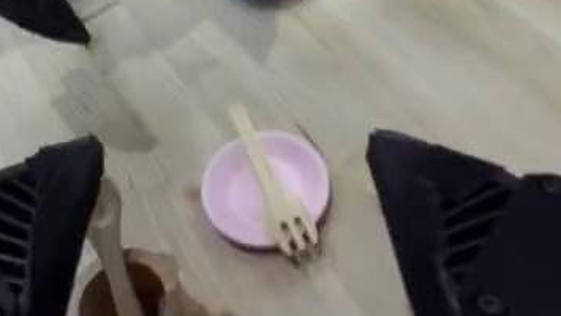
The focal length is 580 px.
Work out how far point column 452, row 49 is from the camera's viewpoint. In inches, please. 16 inches.
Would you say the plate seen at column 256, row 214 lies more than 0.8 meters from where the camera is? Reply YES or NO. NO.
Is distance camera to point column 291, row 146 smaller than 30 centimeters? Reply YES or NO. NO.
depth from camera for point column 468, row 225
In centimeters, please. 15 centimeters.
